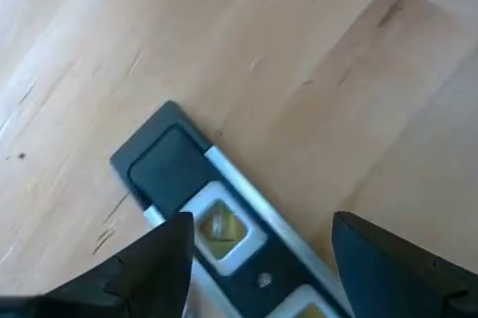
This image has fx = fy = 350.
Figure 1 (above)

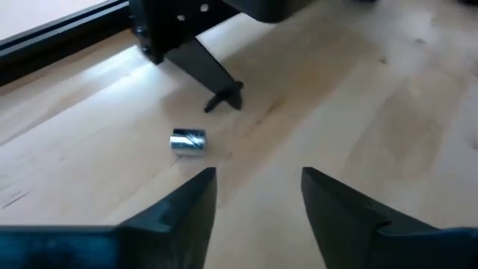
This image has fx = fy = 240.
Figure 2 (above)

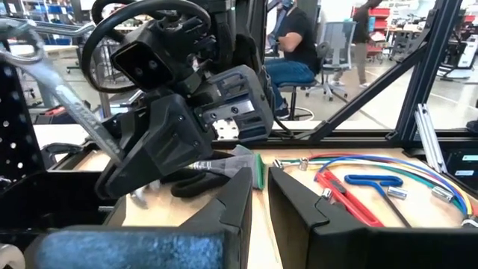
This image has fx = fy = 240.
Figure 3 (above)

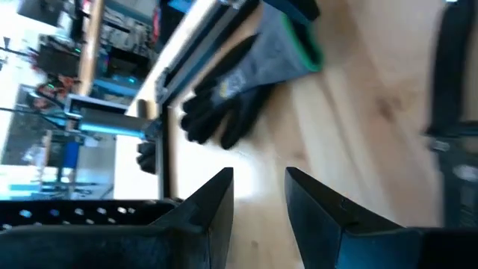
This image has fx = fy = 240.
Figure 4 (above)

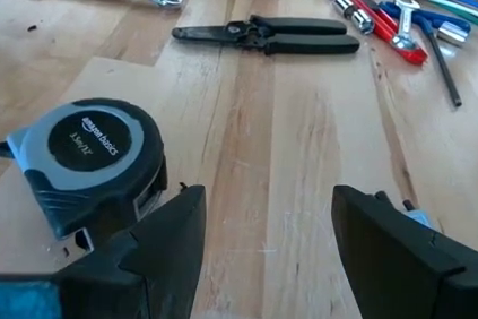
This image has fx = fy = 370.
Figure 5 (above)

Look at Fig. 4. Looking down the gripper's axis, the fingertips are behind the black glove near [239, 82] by 21 cm.
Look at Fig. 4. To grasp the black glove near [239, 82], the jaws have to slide left.
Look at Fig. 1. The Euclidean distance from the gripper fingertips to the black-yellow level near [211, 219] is 4 cm.
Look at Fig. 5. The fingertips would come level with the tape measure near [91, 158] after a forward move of 4 cm.
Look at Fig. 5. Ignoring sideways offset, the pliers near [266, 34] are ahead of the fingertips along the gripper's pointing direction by 22 cm.
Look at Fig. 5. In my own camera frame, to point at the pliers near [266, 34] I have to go up.
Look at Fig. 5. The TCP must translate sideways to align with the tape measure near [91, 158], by 7 cm to the left.
